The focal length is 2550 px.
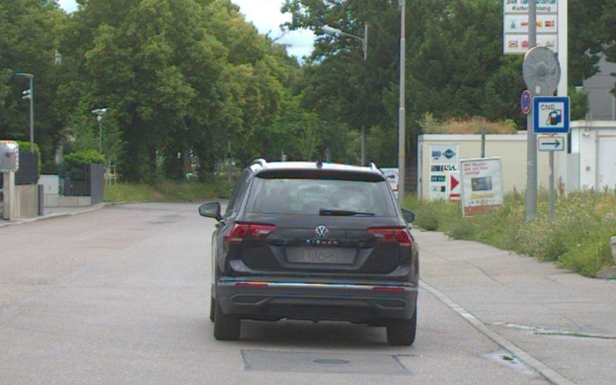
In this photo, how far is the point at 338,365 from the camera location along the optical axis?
2006 cm

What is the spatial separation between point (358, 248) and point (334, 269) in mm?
295

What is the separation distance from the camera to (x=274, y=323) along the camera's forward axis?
70.8 feet

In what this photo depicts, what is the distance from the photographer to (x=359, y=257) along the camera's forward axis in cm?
2173

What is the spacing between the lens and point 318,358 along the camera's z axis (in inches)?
804

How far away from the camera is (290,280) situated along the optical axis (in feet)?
70.9

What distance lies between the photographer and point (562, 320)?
26059 millimetres

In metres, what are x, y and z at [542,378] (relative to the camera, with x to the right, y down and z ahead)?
(1.79, 1.41, 19.50)

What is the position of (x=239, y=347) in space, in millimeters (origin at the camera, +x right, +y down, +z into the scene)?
(-577, 1303, 21561)

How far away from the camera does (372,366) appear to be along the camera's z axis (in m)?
20.2

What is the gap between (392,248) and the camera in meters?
21.5

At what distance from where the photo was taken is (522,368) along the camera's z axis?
20.2m

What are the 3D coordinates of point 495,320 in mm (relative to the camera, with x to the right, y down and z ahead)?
(1928, 1304, 26223)
